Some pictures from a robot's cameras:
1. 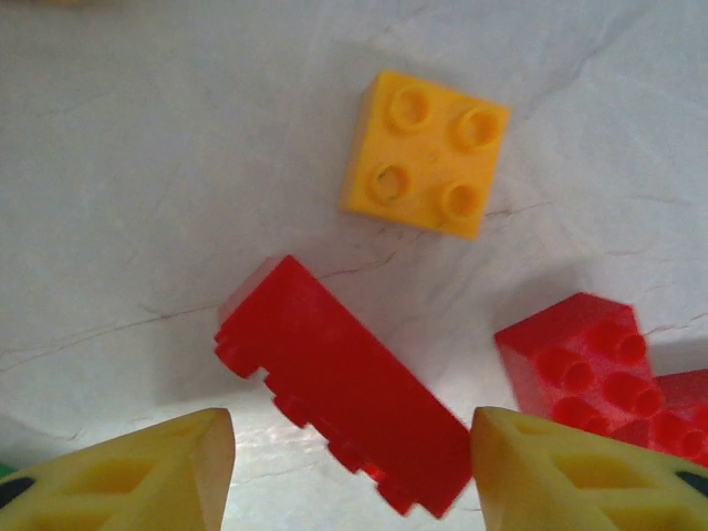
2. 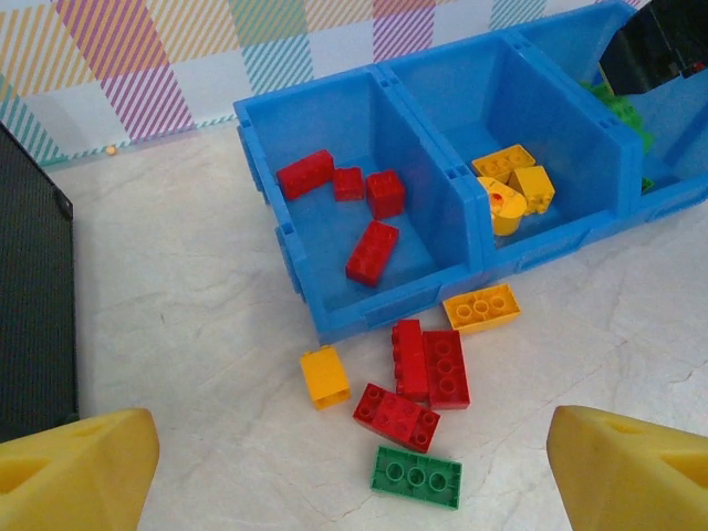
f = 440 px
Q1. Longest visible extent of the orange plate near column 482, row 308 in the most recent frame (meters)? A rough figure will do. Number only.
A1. 0.07

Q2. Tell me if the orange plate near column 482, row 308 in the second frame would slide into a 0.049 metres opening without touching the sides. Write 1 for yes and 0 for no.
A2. 1

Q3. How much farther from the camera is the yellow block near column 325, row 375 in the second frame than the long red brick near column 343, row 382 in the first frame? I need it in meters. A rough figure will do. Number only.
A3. 0.27

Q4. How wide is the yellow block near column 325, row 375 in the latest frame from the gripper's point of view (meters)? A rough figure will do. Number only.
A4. 0.03

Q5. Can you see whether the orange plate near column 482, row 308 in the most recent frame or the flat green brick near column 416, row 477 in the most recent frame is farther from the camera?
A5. orange plate

